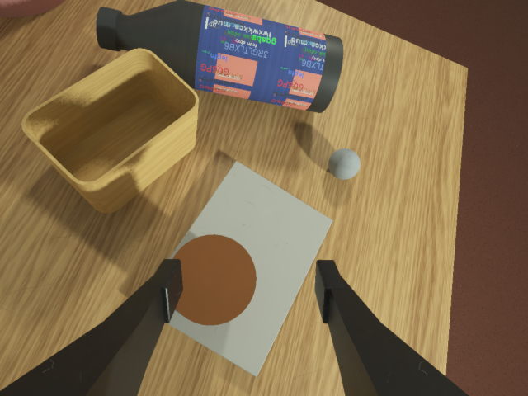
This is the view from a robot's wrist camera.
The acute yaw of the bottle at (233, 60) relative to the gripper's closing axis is 3°.
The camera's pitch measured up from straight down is 23°.
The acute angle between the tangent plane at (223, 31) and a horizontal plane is 14°.
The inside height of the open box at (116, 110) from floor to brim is 6 cm.
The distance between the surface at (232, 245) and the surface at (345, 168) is 14 cm.
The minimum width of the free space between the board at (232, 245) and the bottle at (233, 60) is 6 cm.
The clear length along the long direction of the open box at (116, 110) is 9 cm.
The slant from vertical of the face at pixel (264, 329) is 90°.
